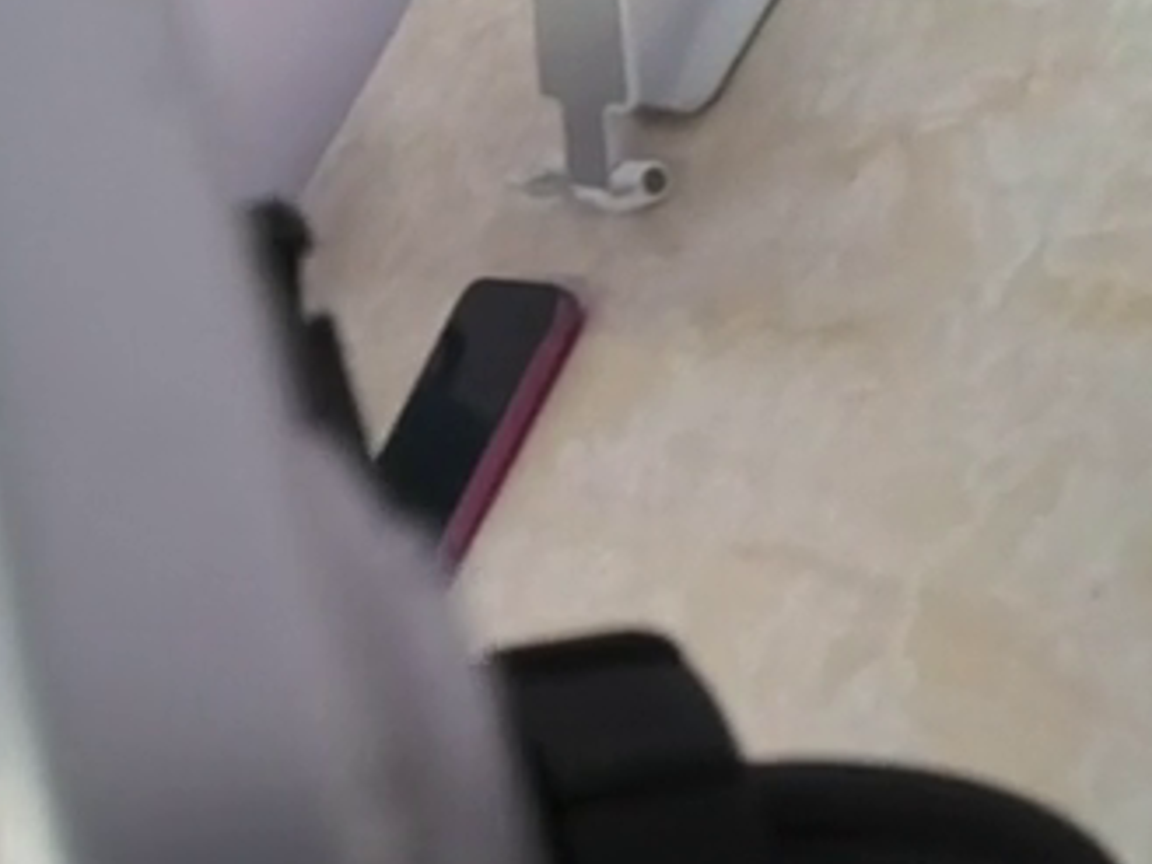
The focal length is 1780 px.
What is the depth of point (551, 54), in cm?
57.3
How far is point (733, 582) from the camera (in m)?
0.433
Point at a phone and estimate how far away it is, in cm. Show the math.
Position in the image: (498, 355)
Endpoints: (417, 515), (533, 284)
Size in the image = √((533 − 417)² + (515 − 284)²) = 258 px
True size ≈ 8.3 cm
Distance from the camera = focal length × true size / size in the image = 1780 × 8.3 / 258 = 57.3 cm
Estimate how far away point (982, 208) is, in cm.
41.9
